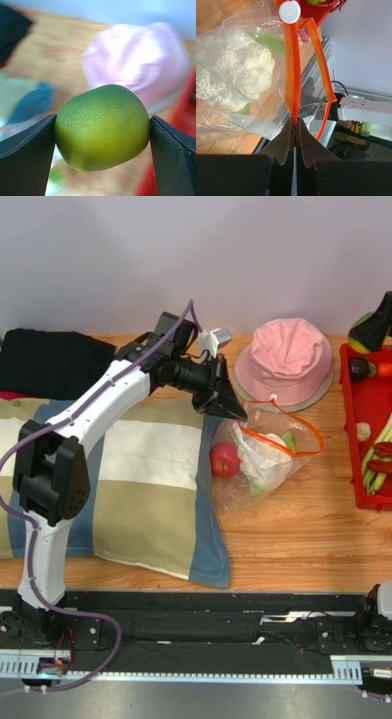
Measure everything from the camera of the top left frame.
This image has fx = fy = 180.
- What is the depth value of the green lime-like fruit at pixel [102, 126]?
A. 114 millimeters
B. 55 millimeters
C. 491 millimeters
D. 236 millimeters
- A
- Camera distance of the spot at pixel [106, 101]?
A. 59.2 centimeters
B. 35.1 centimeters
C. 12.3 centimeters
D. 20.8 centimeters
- C
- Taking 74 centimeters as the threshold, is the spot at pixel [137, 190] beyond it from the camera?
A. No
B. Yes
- A
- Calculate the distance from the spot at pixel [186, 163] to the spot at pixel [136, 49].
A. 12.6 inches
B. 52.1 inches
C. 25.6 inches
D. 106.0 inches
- A
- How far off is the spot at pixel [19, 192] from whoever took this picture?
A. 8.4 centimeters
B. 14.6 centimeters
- A
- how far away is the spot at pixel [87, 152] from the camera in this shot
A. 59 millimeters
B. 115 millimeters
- B
